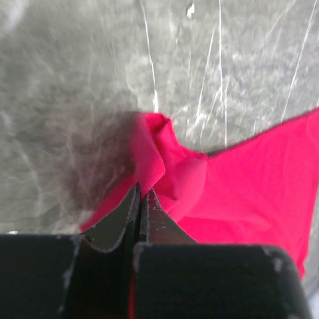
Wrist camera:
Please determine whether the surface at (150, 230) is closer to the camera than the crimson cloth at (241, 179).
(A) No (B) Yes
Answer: B
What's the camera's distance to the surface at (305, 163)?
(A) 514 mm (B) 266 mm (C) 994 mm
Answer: A
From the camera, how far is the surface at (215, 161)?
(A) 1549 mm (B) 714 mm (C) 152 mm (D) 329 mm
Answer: D
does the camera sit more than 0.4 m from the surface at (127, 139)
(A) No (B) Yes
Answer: A
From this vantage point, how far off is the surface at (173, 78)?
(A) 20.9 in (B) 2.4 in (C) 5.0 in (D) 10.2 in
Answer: D
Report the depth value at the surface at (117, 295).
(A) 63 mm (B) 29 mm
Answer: A
